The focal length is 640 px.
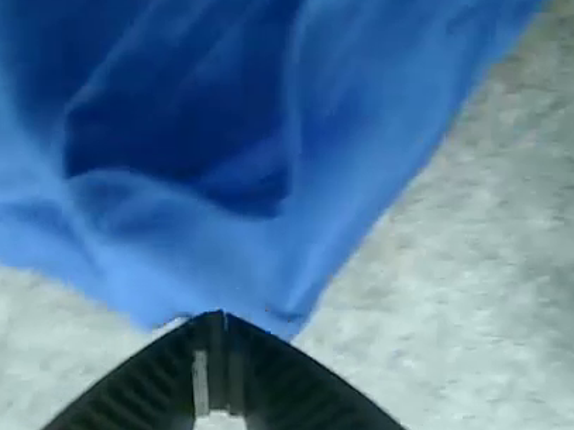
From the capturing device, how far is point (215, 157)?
0.15m

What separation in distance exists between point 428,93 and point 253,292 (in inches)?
2.55

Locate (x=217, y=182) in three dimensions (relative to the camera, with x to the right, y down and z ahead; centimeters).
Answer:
(-1.7, -0.8, 15.4)

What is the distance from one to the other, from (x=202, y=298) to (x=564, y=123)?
4.29 inches

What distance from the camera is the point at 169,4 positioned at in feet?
0.47

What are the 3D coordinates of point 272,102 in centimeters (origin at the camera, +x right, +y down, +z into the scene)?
(-0.3, -2.7, 15.3)

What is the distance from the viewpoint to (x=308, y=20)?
0.15 metres

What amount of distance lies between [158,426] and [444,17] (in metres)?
0.11

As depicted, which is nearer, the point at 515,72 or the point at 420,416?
the point at 515,72

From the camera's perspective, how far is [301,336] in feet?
0.65

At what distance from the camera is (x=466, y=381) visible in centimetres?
20.7

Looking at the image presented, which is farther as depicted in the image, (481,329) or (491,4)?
(481,329)

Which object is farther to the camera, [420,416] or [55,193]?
[420,416]

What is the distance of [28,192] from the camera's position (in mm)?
147

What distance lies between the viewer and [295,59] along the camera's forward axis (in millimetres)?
151

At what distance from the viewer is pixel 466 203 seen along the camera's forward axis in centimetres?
18.5

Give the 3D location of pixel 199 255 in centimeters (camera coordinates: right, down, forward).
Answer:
(-2.2, 1.0, 15.6)

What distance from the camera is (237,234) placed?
15.6cm

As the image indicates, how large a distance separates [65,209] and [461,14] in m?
0.10

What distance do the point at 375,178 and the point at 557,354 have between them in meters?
0.09

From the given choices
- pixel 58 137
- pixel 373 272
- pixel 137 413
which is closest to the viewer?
pixel 137 413

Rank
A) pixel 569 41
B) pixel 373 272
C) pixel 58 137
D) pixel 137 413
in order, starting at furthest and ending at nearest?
pixel 373 272 > pixel 569 41 > pixel 58 137 > pixel 137 413
